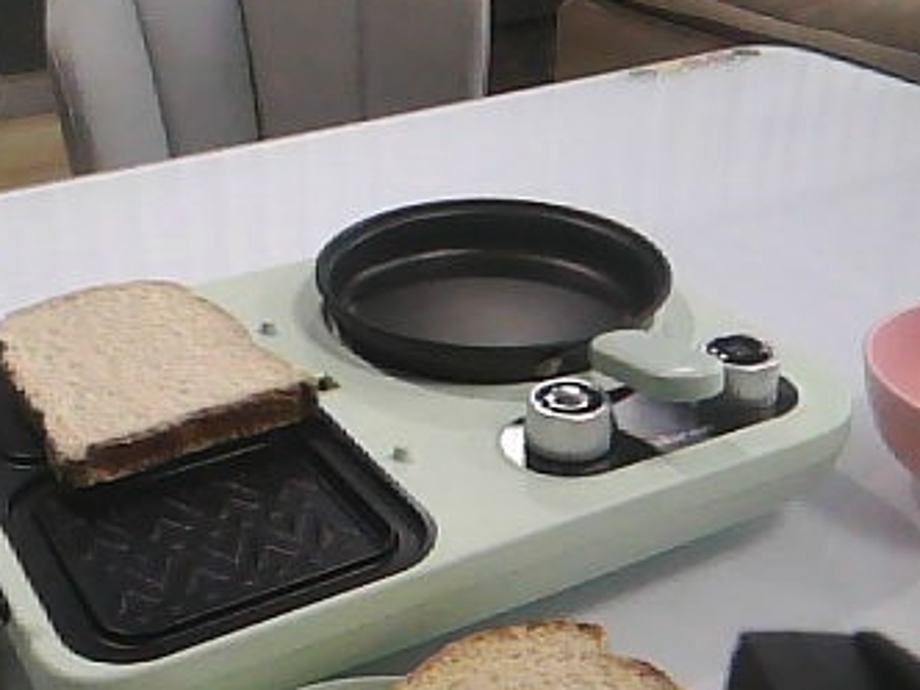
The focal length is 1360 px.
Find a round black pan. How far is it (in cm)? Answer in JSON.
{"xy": [453, 289], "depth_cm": 66.5}
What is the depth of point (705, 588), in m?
0.55
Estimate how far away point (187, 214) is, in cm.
89.6
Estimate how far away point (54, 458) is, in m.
0.51
